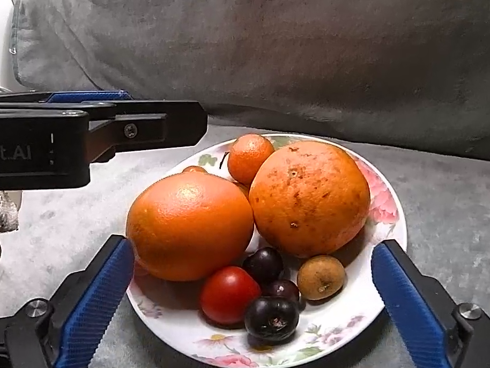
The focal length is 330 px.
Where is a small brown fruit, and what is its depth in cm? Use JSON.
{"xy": [321, 277], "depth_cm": 16.9}
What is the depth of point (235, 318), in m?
0.16
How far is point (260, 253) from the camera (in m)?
0.19
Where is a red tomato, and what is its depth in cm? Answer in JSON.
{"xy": [230, 293], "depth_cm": 16.2}
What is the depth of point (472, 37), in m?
0.19
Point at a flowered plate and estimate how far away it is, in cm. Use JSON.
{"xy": [356, 328], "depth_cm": 13.7}
